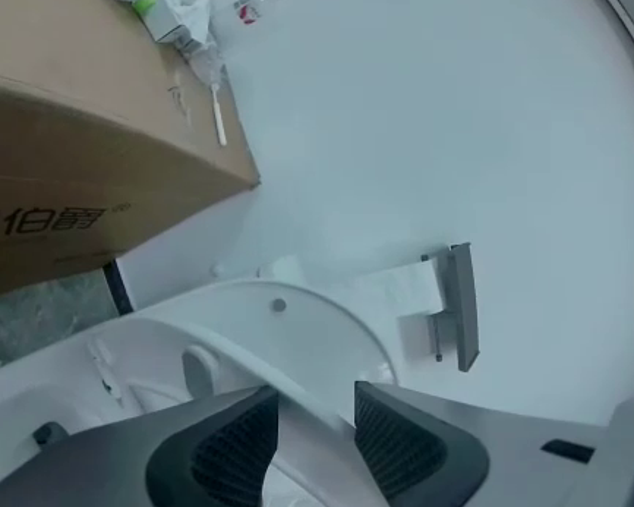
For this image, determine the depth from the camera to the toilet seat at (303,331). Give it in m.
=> Maybe 0.213 m.
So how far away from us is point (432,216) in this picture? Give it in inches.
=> I'd say 17.1 in.
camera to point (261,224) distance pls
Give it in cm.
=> It's 47.8 cm away.
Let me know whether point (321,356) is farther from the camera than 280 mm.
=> no
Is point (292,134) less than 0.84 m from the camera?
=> yes
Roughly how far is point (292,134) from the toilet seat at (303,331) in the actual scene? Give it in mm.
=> About 409 mm.
